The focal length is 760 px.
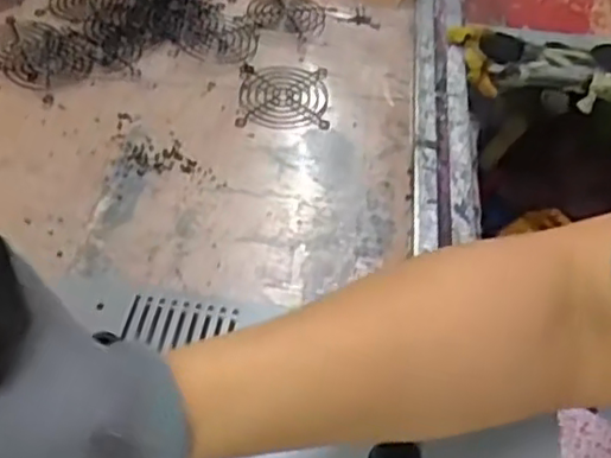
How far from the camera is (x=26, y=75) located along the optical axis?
1.810 ft

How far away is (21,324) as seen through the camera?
7.47 inches

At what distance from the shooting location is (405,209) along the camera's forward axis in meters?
0.497

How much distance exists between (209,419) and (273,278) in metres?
0.206

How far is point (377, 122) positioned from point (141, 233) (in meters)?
0.192

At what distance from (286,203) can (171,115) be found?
11.7 cm

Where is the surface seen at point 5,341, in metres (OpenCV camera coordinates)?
(-0.074, 0.027, 0.185)

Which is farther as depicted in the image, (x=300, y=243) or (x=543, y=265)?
(x=300, y=243)

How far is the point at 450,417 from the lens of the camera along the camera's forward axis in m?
0.311

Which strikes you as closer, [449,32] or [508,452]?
[508,452]

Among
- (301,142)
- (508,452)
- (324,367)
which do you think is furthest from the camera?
(301,142)

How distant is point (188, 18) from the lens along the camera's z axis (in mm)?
597

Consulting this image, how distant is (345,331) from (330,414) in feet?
0.103

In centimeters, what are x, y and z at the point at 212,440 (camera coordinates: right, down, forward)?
(-3.1, 7.0, 25.5)

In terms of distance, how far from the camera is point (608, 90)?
1.966 feet

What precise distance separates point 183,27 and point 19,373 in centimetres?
44.8

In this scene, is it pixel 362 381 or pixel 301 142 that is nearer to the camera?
pixel 362 381

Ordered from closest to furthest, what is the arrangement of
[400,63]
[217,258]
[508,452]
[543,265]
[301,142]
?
[543,265] < [508,452] < [217,258] < [301,142] < [400,63]

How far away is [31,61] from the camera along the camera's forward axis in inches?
22.01

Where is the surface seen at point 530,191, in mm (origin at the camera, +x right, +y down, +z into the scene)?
(265, -45, 907)

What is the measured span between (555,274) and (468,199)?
19.2cm

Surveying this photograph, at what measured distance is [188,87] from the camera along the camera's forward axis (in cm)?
55.5

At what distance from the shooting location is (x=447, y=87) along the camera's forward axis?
572 millimetres
